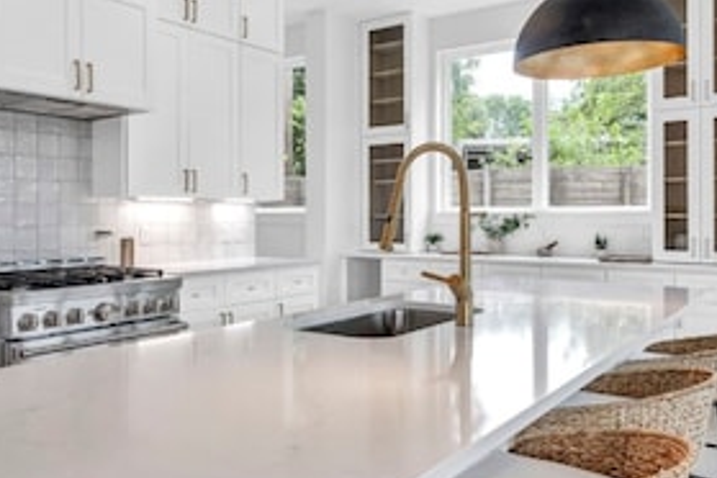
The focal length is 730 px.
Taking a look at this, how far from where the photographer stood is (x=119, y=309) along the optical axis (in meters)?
3.17

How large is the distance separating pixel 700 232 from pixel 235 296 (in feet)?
9.20

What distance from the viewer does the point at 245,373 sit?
1.43m

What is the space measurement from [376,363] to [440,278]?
0.56 metres

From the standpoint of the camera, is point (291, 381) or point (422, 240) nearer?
point (291, 381)

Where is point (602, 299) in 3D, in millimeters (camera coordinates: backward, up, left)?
(-2702, -214, -871)

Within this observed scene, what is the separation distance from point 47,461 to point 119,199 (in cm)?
314

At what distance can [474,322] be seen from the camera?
2099 millimetres

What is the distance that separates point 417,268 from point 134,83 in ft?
8.95

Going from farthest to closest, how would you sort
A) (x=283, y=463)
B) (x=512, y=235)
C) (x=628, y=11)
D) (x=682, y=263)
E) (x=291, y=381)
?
(x=512, y=235)
(x=682, y=263)
(x=628, y=11)
(x=291, y=381)
(x=283, y=463)

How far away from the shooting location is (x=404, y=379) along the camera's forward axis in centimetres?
139

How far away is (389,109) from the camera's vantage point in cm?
588

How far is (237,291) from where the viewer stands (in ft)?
13.4

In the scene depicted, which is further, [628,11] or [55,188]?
[55,188]

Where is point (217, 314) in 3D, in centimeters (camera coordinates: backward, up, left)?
(-395, -41, 78)

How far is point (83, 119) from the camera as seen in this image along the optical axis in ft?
12.3

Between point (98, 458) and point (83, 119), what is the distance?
3.16 metres

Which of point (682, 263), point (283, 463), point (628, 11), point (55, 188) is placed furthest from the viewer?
point (682, 263)

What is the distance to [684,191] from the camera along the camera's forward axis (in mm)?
4622

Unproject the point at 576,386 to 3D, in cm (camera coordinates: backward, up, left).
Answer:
(-144, -28, -41)

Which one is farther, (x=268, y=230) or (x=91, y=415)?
(x=268, y=230)

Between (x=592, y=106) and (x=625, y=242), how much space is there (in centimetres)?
100

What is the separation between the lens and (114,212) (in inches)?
156
